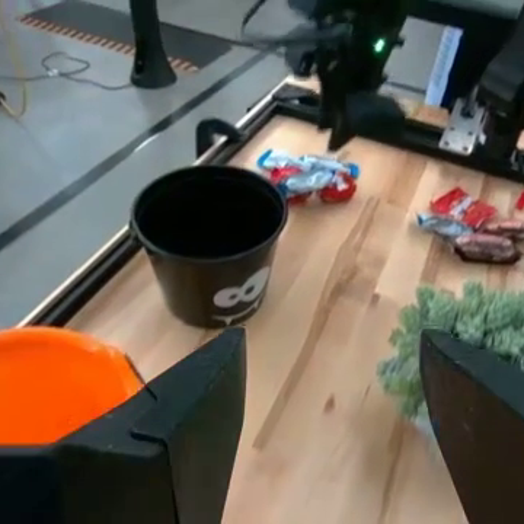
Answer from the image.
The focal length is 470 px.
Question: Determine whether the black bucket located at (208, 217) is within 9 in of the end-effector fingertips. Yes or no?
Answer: no

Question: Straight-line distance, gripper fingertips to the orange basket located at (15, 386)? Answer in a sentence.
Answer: The straight-line distance between the gripper tips and the orange basket located at (15, 386) is 30.3 cm.

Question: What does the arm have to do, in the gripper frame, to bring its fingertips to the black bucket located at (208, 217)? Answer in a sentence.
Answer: It's 10.5 cm to the left, 7.4 cm down and 42.0 cm forward.

